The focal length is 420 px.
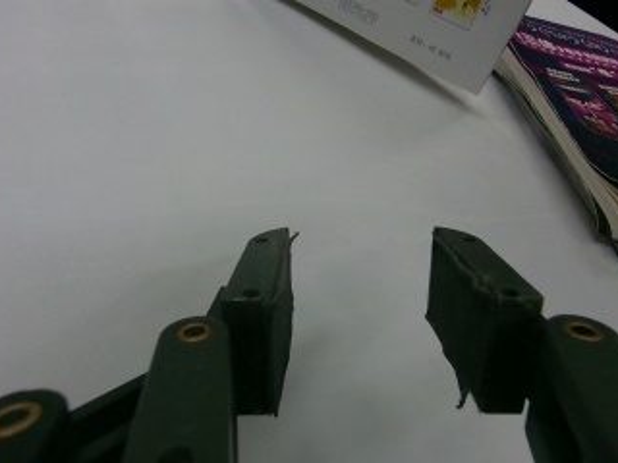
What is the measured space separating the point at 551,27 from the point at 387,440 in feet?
1.228

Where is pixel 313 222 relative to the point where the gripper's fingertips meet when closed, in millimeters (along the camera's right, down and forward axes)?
(-13, -11, 50)

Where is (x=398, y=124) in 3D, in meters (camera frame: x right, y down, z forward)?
(0.049, -0.059, 0.227)

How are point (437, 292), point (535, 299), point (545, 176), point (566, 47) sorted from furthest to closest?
1. point (566, 47)
2. point (545, 176)
3. point (437, 292)
4. point (535, 299)

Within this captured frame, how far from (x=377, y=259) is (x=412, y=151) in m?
0.080

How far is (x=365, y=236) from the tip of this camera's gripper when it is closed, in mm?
53

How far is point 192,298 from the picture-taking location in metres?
0.130

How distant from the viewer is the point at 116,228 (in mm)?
140

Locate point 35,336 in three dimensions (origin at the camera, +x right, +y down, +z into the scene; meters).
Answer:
(-0.071, 0.028, 0.112)

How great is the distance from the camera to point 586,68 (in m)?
0.303

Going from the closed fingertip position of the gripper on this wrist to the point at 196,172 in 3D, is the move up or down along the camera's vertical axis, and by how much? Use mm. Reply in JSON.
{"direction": "up", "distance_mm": 31}

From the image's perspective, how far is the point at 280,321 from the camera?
0.265ft

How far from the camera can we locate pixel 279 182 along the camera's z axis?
0.571 ft

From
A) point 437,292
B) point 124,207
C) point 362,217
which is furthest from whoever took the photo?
point 362,217

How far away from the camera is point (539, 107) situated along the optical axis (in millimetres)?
242

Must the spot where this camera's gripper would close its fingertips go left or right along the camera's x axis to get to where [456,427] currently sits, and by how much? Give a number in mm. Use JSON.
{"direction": "right", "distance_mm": 29}

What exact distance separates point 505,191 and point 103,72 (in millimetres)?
201

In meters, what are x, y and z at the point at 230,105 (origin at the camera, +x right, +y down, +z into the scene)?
(-0.037, -0.060, 0.201)

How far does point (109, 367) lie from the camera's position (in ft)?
0.364

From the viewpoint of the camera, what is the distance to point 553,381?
60 mm

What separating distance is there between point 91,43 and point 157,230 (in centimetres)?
12.3

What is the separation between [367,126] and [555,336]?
0.171 metres

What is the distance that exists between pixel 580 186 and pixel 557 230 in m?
0.032

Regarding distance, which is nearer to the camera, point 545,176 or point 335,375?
point 335,375

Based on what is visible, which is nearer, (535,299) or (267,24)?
(535,299)

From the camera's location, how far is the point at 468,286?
0.256 ft

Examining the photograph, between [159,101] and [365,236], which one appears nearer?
[365,236]
